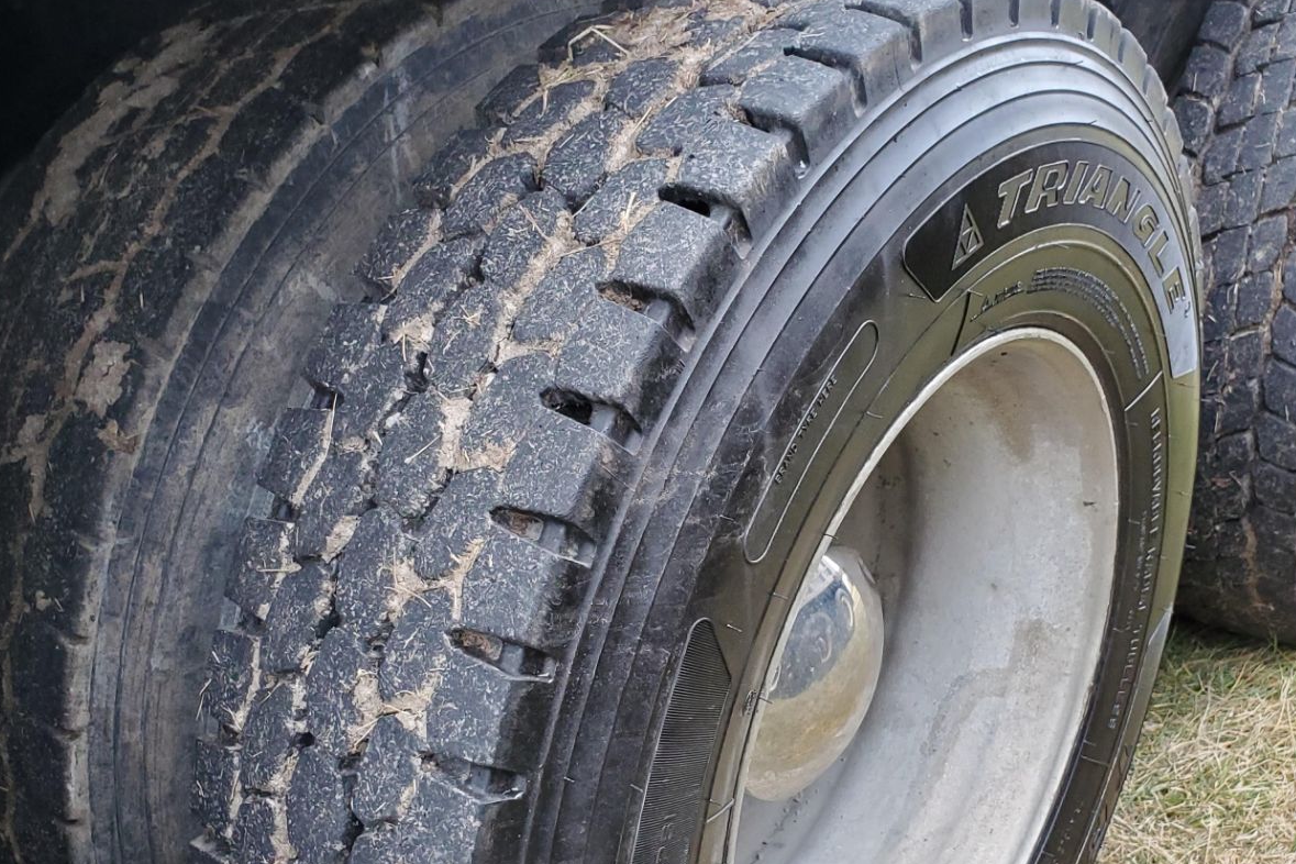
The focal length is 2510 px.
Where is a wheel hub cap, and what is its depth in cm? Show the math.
Location: (819, 677)
Edge pixels: (776, 801), (859, 556)
Size in the image = sqrt((859 - 776)**2 + (801 - 556)**2) = 259 px
True size ~ 21.6 cm
Distance = focal length * true size / size in the image = 2510 * 21.6 / 259 = 209.3 cm
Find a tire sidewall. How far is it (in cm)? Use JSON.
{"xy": [677, 679], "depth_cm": 163.3}
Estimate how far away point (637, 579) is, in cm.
159.1
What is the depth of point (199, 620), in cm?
174.6
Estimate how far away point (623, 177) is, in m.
1.639
